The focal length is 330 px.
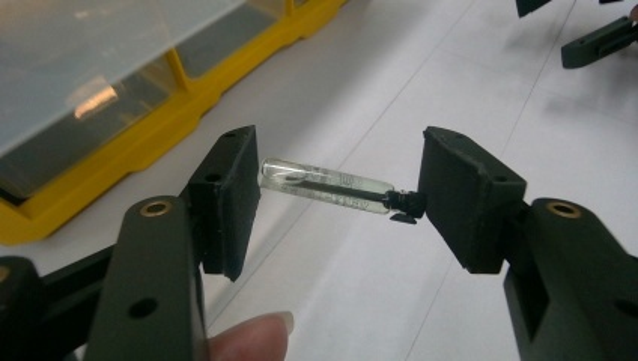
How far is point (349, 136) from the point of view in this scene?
0.808 feet

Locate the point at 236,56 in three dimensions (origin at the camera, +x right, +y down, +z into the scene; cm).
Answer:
(-6.5, -9.8, 25.8)

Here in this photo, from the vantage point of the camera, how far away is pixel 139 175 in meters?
0.222

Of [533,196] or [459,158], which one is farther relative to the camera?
[533,196]

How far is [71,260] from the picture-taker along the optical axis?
18.8 cm

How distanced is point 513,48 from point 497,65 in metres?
0.037

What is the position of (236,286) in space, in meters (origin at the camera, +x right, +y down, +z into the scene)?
(-0.046, 0.059, 0.183)

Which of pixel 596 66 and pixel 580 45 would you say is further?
pixel 596 66

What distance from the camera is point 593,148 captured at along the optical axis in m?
0.248

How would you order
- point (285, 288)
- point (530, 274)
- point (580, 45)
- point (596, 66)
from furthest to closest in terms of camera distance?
point (596, 66) → point (580, 45) → point (285, 288) → point (530, 274)

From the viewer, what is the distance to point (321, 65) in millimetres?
291

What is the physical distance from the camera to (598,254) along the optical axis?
0.199 ft

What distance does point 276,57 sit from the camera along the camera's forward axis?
0.295 metres

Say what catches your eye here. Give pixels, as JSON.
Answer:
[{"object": "small clear glass vial", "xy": [324, 184]}]

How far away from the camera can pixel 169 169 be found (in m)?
0.226

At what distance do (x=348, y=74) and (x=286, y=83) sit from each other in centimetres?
5.5

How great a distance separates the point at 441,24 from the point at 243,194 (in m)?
0.331

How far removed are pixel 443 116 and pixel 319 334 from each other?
18.9 centimetres
